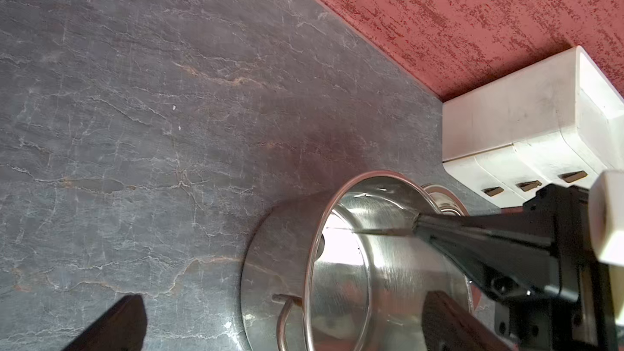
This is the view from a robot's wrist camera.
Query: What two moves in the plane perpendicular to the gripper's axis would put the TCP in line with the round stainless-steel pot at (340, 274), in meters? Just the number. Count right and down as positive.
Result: +0.093, +0.309
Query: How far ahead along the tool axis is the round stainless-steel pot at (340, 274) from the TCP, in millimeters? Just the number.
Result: 272
